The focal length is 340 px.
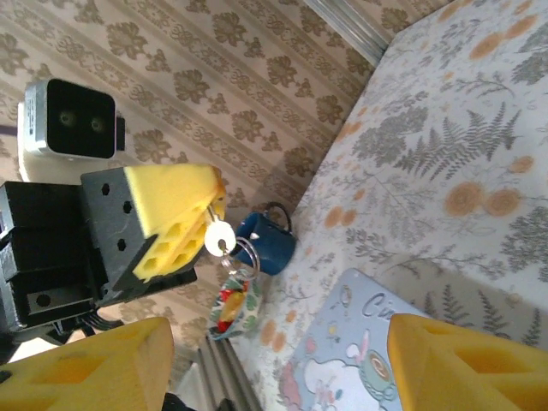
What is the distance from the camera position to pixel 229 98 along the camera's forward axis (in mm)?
682

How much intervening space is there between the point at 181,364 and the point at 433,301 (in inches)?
22.43

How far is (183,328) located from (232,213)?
256mm

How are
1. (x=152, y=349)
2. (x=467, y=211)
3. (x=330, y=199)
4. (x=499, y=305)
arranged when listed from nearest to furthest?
(x=152, y=349) → (x=499, y=305) → (x=467, y=211) → (x=330, y=199)

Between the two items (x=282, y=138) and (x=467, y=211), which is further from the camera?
(x=282, y=138)

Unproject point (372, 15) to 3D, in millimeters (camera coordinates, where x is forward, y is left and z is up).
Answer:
(714, -208, 408)

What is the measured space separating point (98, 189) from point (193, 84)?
0.554m

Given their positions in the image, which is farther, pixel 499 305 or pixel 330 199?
pixel 330 199

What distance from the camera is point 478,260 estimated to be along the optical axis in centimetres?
28.6

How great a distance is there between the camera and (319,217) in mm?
562

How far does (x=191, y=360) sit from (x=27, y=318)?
2.026ft

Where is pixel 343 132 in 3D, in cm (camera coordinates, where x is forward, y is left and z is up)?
(66.5, -13.4, 14.5)

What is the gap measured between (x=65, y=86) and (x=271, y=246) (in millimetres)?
403

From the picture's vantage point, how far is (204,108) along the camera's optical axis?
0.666m

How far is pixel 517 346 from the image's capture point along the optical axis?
0.229ft

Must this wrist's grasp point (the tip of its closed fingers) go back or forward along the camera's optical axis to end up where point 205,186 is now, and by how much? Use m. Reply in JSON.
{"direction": "forward", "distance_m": 0.058}

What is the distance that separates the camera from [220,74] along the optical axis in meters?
0.672

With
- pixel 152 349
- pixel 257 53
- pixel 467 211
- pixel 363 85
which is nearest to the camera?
pixel 152 349

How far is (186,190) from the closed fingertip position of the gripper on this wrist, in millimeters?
81

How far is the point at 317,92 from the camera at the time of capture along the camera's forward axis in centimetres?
74.7

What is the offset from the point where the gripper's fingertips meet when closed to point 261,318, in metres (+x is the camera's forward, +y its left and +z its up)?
(0.450, 0.025, -0.149)

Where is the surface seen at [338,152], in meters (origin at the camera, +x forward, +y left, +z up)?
(0.633, -0.117, 0.099)

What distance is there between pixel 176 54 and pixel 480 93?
1.722 ft

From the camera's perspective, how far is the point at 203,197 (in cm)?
15.0

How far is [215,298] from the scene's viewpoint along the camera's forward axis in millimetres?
702

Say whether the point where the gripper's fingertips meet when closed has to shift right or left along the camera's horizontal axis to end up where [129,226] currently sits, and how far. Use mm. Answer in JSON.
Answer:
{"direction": "left", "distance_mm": 66}

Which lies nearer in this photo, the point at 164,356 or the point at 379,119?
the point at 164,356
